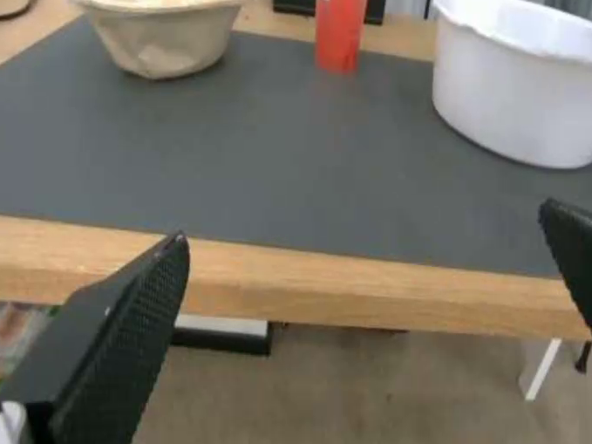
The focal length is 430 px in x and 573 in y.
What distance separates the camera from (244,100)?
44.2cm

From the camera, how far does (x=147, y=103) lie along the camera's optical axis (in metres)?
0.412

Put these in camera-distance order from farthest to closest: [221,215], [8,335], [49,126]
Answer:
1. [8,335]
2. [49,126]
3. [221,215]

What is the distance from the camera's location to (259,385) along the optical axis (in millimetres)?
1191

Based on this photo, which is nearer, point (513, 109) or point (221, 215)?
point (221, 215)

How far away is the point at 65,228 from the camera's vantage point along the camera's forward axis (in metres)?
0.270

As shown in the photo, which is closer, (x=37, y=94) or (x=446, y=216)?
(x=446, y=216)

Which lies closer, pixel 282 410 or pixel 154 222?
pixel 154 222

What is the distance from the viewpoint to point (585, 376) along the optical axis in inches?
53.03

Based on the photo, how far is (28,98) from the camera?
0.393 m

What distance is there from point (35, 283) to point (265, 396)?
3.217 feet

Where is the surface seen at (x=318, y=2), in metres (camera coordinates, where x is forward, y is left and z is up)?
(0.513, -0.028, 0.203)

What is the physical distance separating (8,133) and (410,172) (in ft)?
1.072

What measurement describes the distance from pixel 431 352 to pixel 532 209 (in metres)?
1.064

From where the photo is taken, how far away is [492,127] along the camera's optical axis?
40.5 centimetres

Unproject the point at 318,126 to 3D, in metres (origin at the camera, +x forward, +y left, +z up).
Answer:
(0.416, -0.023, 0.071)

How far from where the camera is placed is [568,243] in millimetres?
102

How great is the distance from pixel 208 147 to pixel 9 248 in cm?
15.3

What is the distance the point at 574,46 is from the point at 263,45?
401 millimetres

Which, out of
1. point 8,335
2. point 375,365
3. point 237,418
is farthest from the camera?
point 375,365

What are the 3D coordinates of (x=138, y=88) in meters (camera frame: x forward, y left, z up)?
(0.433, 0.157, 0.101)

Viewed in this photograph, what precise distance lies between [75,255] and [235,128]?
0.175 m

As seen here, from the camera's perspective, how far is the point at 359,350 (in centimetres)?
131.5
